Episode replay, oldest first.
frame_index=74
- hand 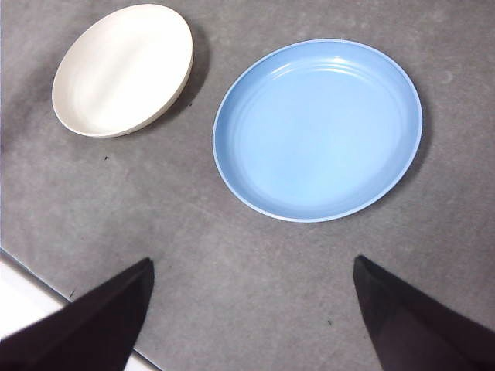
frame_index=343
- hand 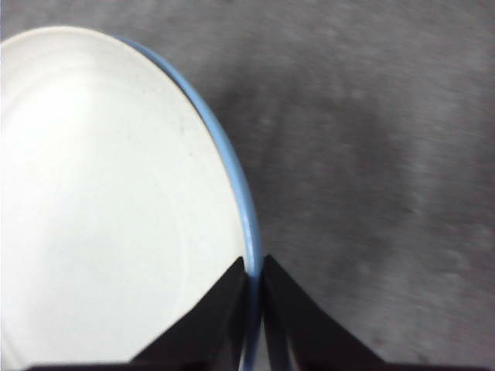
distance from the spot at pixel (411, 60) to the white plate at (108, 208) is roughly 213 mm
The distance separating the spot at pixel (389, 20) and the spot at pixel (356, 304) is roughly 199 mm.
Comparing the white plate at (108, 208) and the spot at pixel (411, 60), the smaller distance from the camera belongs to the white plate at (108, 208).
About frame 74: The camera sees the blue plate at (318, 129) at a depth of 357 mm.
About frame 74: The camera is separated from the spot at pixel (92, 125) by 431 mm.
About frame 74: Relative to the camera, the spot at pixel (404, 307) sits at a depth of 88 mm.
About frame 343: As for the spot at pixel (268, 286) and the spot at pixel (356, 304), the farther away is the spot at pixel (356, 304).
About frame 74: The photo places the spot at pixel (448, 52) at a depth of 354 mm.
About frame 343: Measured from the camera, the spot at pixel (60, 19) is 426 mm away.
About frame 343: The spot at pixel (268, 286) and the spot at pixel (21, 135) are 150 mm apart.
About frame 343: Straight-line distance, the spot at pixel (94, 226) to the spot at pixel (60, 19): 386 mm.
